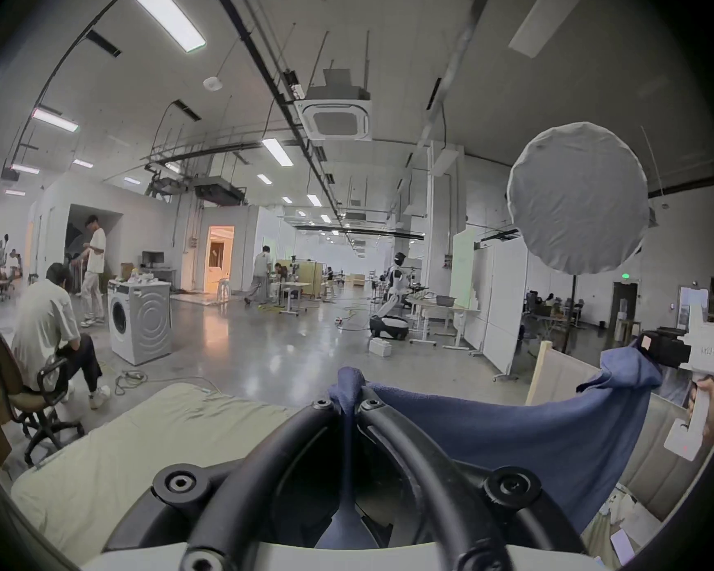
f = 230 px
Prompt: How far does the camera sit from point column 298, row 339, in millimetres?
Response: 3605 millimetres.

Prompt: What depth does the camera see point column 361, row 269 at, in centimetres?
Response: 802.1 centimetres.

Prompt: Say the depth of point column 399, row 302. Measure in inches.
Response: 170.3 inches.

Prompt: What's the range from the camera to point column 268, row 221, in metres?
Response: 7.122 metres.

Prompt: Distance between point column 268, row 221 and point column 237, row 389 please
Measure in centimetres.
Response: 641.1 centimetres.

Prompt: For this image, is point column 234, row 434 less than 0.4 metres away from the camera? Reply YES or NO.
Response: NO.

